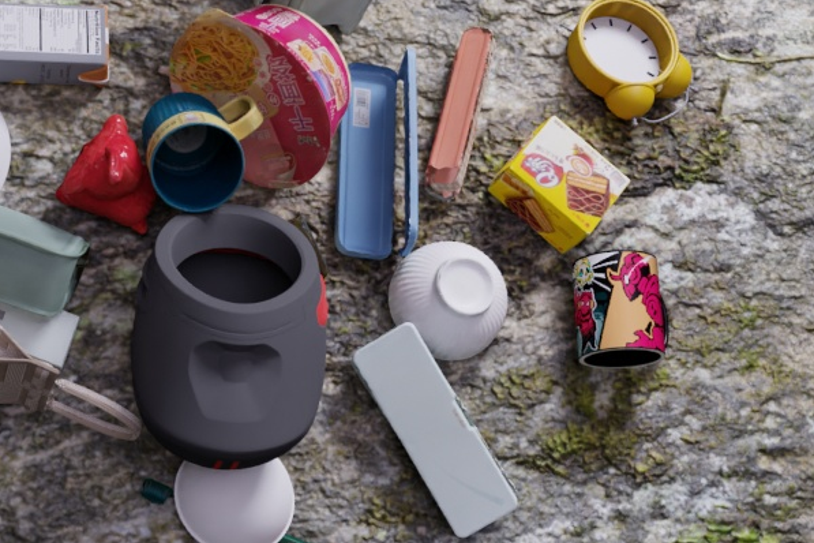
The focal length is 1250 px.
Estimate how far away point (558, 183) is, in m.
1.232
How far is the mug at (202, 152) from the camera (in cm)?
112.5
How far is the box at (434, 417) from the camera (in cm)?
115.3
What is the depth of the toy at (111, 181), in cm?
113.0
